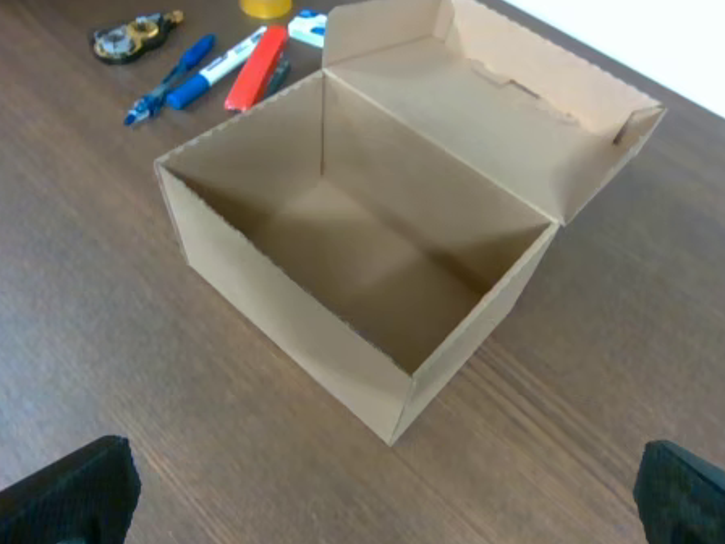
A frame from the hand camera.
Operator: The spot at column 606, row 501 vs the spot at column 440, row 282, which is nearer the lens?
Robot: The closer one is the spot at column 606, row 501.
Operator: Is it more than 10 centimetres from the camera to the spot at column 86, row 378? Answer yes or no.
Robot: Yes
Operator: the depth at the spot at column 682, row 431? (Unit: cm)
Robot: Around 33.3 centimetres.
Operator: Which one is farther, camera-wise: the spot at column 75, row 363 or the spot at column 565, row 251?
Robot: The spot at column 565, row 251, it's more distant.
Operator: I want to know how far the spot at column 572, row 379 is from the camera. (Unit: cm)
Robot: I'd estimate 35.0 centimetres.
